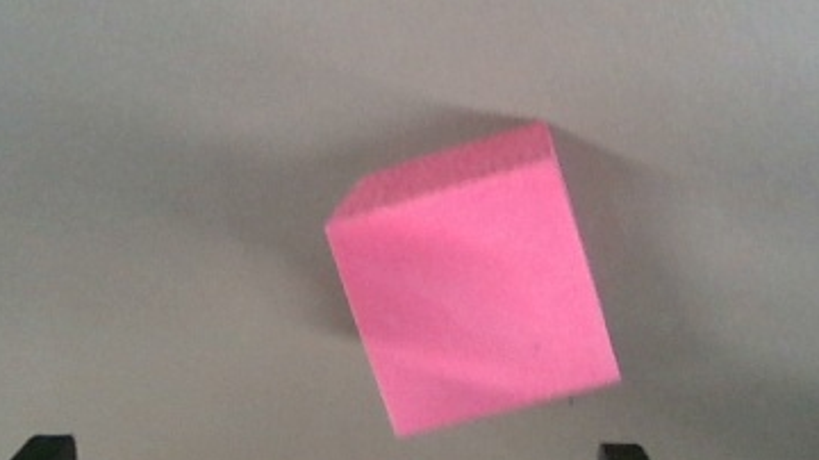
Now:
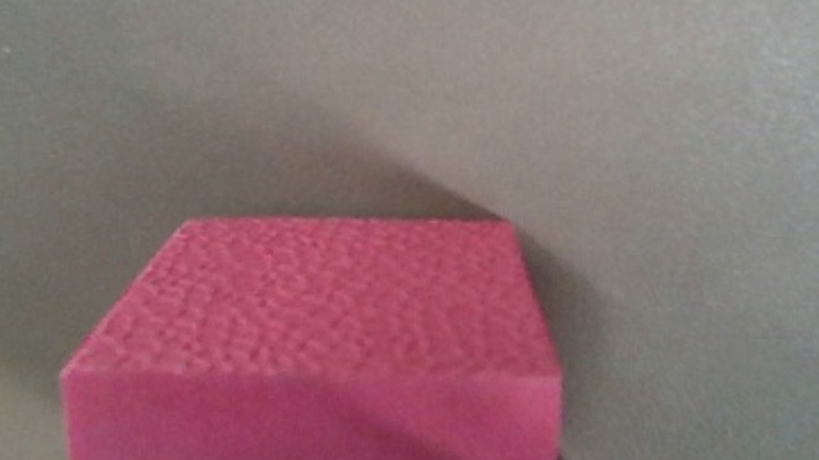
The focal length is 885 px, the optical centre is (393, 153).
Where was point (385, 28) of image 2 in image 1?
[389, 59]
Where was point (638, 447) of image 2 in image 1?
[607, 260]
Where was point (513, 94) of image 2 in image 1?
[470, 75]
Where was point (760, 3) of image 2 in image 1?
out of view
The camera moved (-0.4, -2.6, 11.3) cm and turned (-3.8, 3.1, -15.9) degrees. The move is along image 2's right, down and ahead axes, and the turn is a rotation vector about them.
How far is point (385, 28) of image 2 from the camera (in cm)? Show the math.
Match in image 1: (389, 59)
Lens distortion: small
Without the rotation = (389, 59) rotated by (3.8, -3.1, 15.9) degrees = (376, -4)
Shift in y = -4 - 28 = -32 px
Pixels from centre = -4 - 153 = -157 px
Depth = (focal length * move down - pixels from centre * move ahead) / shift = (885 * (-2.6) - (-157) * 11.3) / (-32) = (-2301 - (-1774.1)) / (-32) = -526.9 / (-32) = 16.5 cm
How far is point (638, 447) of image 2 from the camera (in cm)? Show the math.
Match in image 1: (607, 260)
Lens distortion: small
Without the rotation = (607, 260) rotated by (3.8, -3.1, 15.9) degrees = (527, 248)
Shift in y = 248 - 447 = -199 px
Pixels from centre = 248 - 153 = 95 px
Depth = (focal length * move down - pixels from centre * move ahead) / shift = (885 * (-2.6) - 95 * 11.3) / (-199) = (-2301 - 1073.5) / (-199) = -3374.5 / (-199) = 17.0 cm
